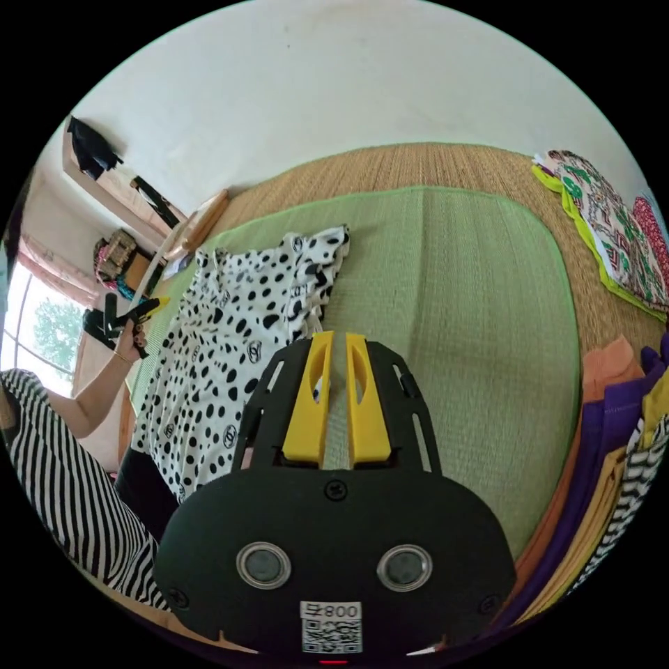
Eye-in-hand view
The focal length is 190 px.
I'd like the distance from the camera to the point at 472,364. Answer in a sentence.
By my estimate, the point at 472,364 is 197 millimeters from the camera.
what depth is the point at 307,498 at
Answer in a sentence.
By my estimate, the point at 307,498 is 42 millimeters from the camera.
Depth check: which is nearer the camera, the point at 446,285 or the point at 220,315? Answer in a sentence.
Of the point at 446,285 and the point at 220,315, the camera is closer to the point at 446,285.
